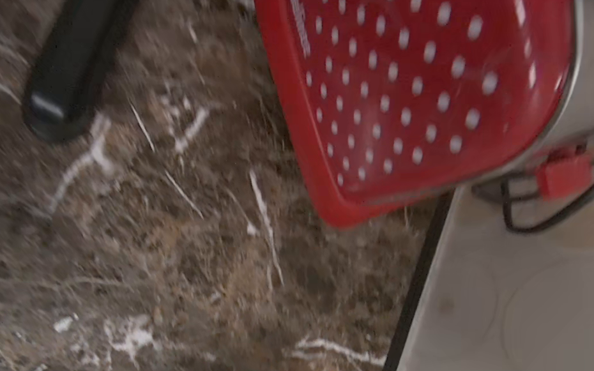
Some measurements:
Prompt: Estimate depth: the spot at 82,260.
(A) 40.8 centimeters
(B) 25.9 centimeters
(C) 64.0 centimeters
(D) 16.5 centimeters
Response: B

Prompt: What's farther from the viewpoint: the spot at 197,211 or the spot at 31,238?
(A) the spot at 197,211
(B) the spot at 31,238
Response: A

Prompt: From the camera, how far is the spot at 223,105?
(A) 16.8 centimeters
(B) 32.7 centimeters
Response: B

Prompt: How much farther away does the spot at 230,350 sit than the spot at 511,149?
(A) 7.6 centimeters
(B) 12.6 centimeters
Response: A

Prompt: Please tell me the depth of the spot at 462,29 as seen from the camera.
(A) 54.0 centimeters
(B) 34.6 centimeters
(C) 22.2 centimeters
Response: C

